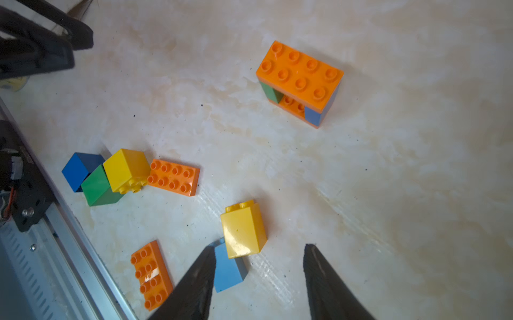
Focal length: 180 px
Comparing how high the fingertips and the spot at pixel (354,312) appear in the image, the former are higher.
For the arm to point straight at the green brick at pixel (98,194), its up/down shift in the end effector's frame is 5 centimeters down.
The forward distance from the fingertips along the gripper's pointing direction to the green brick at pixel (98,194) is 11 centimeters.
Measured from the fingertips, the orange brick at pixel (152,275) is 19 centimeters away.
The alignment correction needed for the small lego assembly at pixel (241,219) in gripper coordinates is 2 centimeters to the left and 4 centimeters down.
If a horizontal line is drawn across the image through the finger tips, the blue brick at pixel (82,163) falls above it.
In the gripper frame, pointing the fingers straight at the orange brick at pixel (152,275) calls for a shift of 13 centimeters to the left and 13 centimeters down.
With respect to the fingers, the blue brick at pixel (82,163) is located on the left.
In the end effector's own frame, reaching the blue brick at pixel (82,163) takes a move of 23 centimeters to the left, 3 centimeters down and 14 centimeters forward.
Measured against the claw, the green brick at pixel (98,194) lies left.
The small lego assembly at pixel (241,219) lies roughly 8 centimeters from the fingertips.
